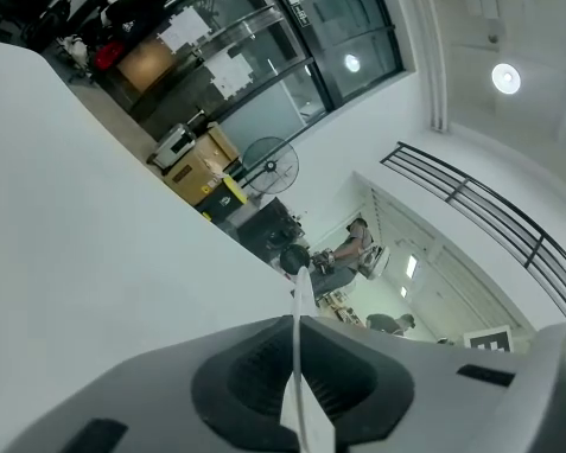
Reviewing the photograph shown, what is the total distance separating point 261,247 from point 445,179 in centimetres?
336.8

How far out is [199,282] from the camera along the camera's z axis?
27.9cm

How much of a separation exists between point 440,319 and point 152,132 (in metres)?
7.548

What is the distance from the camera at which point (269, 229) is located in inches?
100.42

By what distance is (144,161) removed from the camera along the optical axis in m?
1.620

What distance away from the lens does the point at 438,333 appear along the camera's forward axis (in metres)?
4.072

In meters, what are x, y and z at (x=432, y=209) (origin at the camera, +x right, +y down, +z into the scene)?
(2.237, -0.268, 2.202)

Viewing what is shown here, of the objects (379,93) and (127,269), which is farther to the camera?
(379,93)

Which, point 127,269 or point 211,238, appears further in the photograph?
point 211,238

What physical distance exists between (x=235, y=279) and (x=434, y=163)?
397.8 centimetres

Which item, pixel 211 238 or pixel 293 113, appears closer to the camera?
pixel 211 238

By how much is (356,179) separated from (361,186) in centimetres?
27.3

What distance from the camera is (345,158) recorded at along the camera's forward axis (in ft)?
10.096

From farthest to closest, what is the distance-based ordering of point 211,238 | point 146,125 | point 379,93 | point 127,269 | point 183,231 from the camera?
point 379,93
point 146,125
point 211,238
point 183,231
point 127,269

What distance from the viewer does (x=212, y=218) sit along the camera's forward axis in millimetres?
2161

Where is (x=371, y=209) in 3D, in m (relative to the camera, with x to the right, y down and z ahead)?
(2.244, -0.442, 4.223)

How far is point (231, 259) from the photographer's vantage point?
43.4cm

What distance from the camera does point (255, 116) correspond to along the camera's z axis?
8.122 ft

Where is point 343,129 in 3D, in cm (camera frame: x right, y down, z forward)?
(101.0, -164.6, 273.2)

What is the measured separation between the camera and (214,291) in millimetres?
296

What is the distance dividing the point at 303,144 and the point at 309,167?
42.4 cm

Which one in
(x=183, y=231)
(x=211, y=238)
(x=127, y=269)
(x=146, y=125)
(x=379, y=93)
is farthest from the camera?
(x=379, y=93)

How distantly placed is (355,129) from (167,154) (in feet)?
9.485
